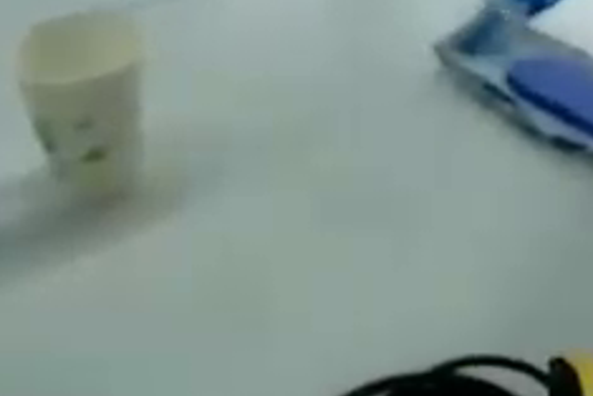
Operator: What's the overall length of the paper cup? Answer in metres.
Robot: Around 0.094 m, longest side.
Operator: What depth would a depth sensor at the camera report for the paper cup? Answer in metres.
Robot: Somewhere near 0.255 m.
